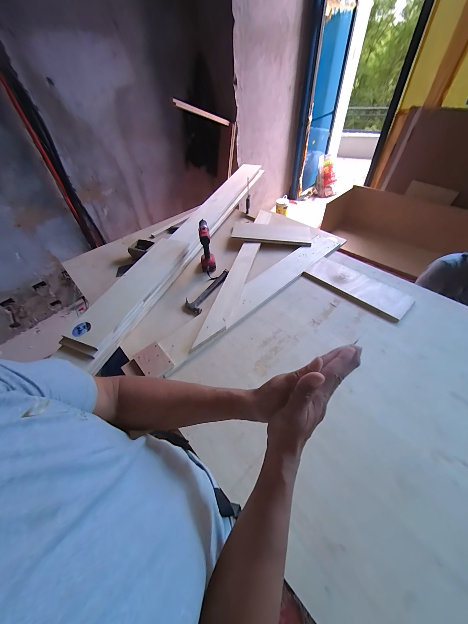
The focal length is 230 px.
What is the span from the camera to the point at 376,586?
50.5 cm

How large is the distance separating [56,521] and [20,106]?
2.121 meters

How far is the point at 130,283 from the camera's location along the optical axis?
1.100m

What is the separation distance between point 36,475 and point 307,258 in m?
1.304

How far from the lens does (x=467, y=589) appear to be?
1.557 ft

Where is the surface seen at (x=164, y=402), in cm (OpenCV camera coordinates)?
(-11.3, 14.7, 37.9)

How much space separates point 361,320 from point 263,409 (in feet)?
2.753

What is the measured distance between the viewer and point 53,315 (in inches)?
80.94

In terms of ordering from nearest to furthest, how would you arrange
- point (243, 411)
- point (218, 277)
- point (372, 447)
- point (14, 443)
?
point (14, 443) → point (243, 411) → point (372, 447) → point (218, 277)

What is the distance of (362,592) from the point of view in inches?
19.82

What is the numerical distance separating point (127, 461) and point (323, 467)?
63.0 cm

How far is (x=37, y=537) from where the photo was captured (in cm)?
17.1

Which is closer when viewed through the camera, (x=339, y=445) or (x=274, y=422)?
(x=274, y=422)

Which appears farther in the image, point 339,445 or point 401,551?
point 339,445

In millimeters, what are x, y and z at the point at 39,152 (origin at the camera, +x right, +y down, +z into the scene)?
(-1314, -1080, 1572)

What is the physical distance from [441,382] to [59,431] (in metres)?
1.048

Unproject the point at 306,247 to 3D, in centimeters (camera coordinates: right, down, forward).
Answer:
(41.6, -36.9, 133.8)

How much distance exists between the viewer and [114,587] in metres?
0.184

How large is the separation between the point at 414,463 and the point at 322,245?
1063 millimetres

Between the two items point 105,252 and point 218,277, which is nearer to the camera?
point 218,277

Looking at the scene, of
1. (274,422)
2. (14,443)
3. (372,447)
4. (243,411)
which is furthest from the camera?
(372,447)

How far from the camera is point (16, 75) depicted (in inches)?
49.99

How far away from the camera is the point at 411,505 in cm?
58.1
